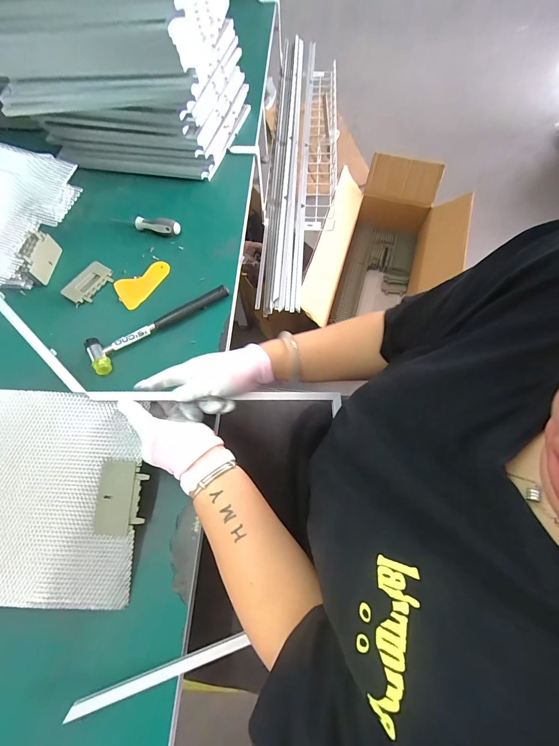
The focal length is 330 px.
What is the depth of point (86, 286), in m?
0.58
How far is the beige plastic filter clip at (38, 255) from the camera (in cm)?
59.3
